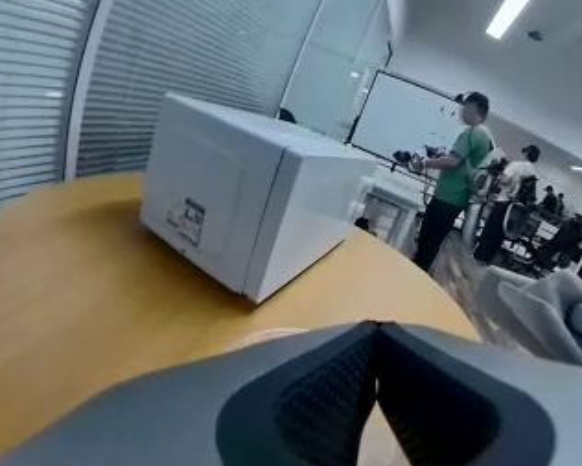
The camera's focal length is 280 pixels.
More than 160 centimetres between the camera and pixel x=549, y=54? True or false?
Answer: true
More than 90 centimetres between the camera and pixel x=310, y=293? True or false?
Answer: false
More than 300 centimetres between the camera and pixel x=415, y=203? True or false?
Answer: false
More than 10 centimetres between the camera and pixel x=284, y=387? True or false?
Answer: false
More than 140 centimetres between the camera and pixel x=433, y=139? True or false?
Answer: true
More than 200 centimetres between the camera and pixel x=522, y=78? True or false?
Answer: true
